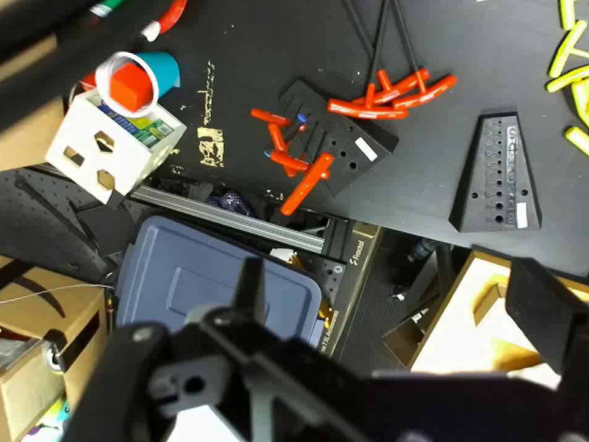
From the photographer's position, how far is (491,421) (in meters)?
0.083

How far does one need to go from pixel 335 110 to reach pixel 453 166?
23.2cm

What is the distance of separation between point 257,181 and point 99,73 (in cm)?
32.3

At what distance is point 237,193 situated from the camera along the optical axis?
893 mm

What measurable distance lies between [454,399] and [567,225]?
2.708ft

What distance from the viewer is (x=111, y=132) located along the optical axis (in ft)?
2.340

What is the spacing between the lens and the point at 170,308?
87.1 centimetres

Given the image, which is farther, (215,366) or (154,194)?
(154,194)

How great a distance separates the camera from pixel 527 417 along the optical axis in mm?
84

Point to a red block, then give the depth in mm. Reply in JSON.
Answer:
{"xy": [130, 86], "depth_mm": 678}

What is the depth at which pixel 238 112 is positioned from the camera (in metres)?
0.802

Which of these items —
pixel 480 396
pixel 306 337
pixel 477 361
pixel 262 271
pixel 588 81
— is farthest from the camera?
pixel 477 361

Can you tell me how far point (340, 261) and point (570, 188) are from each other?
40.7cm

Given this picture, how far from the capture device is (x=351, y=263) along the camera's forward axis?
3.290 ft

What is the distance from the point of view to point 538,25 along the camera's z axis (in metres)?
0.643

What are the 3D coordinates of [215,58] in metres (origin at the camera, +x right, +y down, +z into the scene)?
(-0.133, -0.274, 0.763)

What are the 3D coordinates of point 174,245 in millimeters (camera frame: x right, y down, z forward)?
(-221, 46, 834)

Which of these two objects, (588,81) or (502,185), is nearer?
(588,81)

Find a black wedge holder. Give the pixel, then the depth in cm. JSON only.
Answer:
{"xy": [496, 175], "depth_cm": 73.6}

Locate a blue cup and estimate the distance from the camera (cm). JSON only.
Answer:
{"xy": [164, 70], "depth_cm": 72.9}
